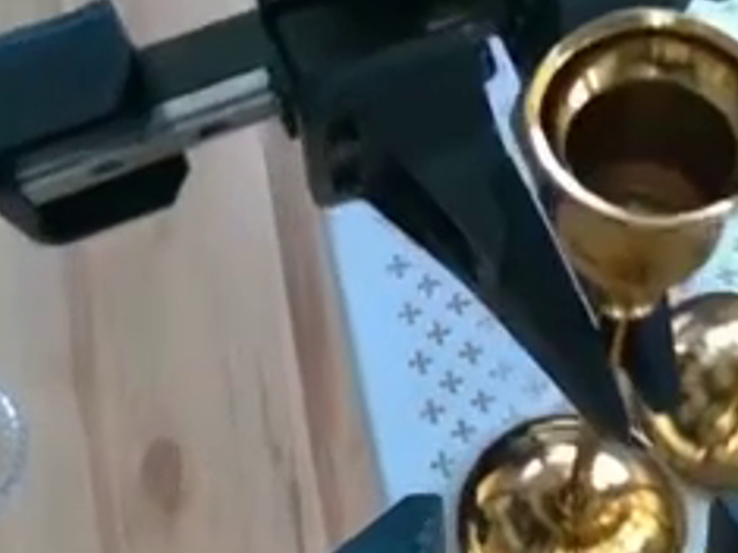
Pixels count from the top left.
The photo places the point at (406, 259) at a depth of 0.32 m.
The photo places the point at (422, 64) at a depth of 0.17 m.
The photo places the point at (485, 262) at a depth of 0.18 m.
The photo places the point at (378, 164) at a depth of 0.18 m.
The photo places the point at (29, 303) at a depth of 0.49 m.
The photo places the point at (136, 482) at a depth of 0.46 m.
The camera depth at the point at (146, 105) is 0.17 m.
